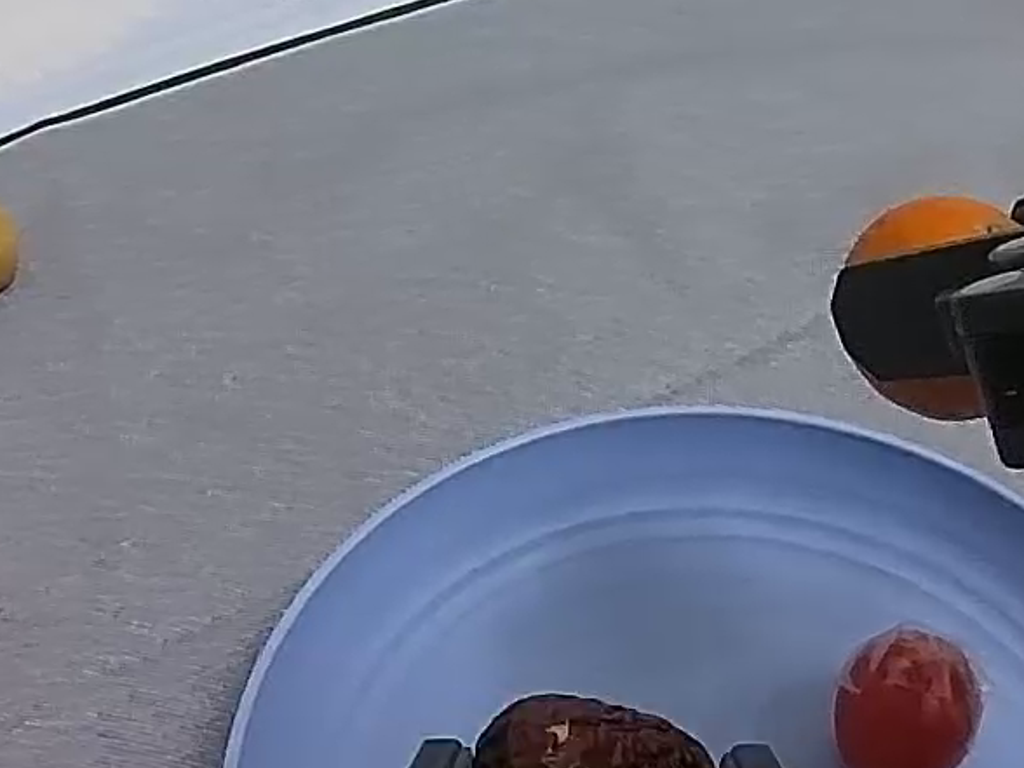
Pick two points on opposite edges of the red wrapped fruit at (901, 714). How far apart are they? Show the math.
Actual size ≈ 3.0 cm
Opposite edges: (835, 691), (975, 741)
Apparent size = √((975 − 835)² + (741 − 691)²) = 149 px
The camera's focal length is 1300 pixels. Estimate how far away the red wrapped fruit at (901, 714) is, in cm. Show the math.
Depth = focal length × actual size ÷ apparent size = 1300 × 3.0 ÷ 149 = 26.2 cm
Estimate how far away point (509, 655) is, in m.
0.270
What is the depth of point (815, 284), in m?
0.370
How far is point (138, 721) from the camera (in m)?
0.258
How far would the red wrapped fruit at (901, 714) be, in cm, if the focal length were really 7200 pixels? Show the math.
Depth = focal length × actual size ÷ apparent size = 7200 × 3.0 ÷ 149 = 145.0 cm
